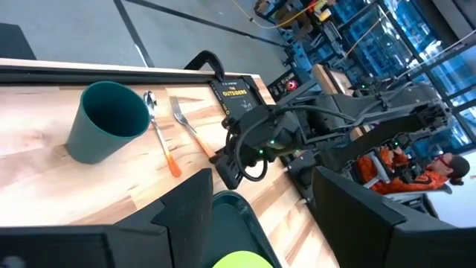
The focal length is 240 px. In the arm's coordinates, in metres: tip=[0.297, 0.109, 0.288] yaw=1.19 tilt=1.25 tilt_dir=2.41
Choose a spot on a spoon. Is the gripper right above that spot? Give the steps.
Spoon: pixel (160, 138)
Spot straight below the gripper: below the image
Gap right in the image: about 0.060 m
Gap up in the image: about 0.245 m
Image right, in the arm's axes = (cos(yaw), sin(yaw)) = (cos(1.19), sin(1.19)) = (0.372, 0.928)
Image up, in the arm's axes = (-sin(yaw), cos(yaw)) = (-0.928, 0.372)
Move = gap right * image right + gap up * image up = 0.060 * (0.372, 0.928) + 0.245 * (-0.928, 0.372) = (-0.205, 0.147) m
Goal = tip + move = (0.297, 0.109) + (-0.205, 0.147) = (0.092, 0.256) m
Length of the move = sqrt((-0.205)^2 + 0.147^2) = 0.252 m
Lined up (within 0.02 m)? 0.252 >= 0.02, so no
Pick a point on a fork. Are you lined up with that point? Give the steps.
Fork: pixel (195, 132)
Spot straight below the gripper: below the image
Gap right in the image: about 0.129 m
Gap up in the image: about 0.304 m
Image right, in the arm's axes = (cos(yaw), sin(yaw)) = (cos(1.19), sin(1.19)) = (0.372, 0.928)
Image up, in the arm's axes = (-sin(yaw), cos(yaw)) = (-0.928, 0.372)
Move = gap right * image right + gap up * image up = 0.129 * (0.372, 0.928) + 0.304 * (-0.928, 0.372) = (-0.234, 0.233) m
Goal = tip + move = (0.297, 0.109) + (-0.234, 0.233) = (0.063, 0.342) m
Length of the move = sqrt((-0.234)^2 + 0.233^2) = 0.330 m
Lined up (within 0.02 m)? 0.330 >= 0.02, so no
